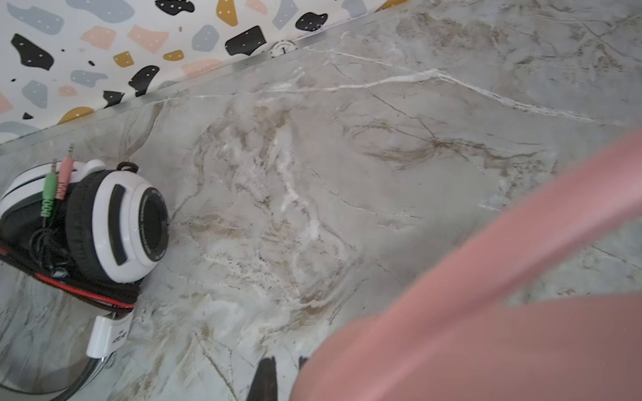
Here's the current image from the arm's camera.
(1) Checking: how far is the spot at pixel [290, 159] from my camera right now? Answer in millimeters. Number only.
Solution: 357
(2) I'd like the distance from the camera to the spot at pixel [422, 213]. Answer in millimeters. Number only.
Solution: 335
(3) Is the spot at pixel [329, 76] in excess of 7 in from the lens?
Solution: Yes.
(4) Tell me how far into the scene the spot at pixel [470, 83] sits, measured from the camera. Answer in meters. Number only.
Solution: 0.399
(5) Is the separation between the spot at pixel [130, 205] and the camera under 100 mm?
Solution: No.
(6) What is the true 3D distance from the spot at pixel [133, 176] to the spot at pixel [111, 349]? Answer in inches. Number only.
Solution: 5.7
